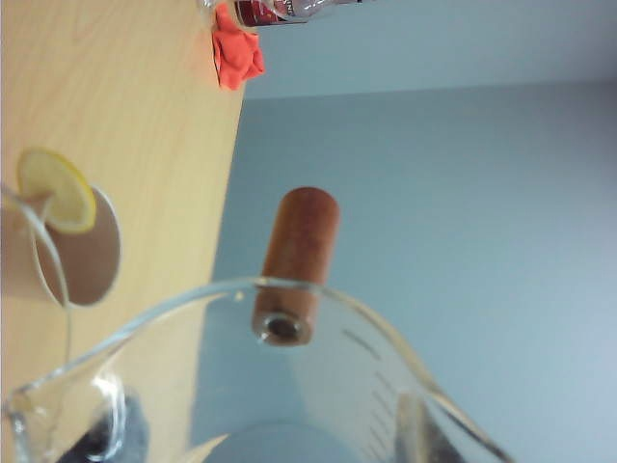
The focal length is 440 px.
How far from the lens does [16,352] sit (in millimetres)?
326

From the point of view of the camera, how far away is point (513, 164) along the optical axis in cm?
190.5

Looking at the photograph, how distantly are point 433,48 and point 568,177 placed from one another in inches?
32.36

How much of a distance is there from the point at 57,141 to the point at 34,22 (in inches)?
3.67

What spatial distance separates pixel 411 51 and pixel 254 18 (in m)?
1.40

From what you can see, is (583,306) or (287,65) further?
(287,65)

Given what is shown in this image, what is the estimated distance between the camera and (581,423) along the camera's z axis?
1.41m

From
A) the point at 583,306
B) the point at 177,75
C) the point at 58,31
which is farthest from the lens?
the point at 583,306

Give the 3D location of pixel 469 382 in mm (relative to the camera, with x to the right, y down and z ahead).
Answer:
(540, 528, 1527)

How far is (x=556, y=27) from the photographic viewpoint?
6.149ft

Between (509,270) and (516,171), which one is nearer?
(509,270)

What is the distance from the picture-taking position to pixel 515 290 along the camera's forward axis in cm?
164.2

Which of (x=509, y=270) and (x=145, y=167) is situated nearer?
(x=145, y=167)

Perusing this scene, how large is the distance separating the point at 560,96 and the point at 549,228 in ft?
2.33

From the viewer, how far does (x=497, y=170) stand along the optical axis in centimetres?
190.6

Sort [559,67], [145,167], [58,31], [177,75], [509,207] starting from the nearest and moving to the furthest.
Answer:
[58,31] → [145,167] → [177,75] → [509,207] → [559,67]

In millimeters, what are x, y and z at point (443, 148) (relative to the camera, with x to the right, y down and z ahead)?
(596, -376, 2016)

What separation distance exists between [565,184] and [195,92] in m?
1.67

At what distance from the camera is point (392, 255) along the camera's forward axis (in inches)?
70.82

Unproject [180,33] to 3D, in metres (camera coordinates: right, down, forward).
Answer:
(-0.185, -0.273, 0.611)

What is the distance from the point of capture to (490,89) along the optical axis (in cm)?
213.9

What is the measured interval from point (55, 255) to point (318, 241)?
241mm

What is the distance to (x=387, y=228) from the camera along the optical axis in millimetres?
1863
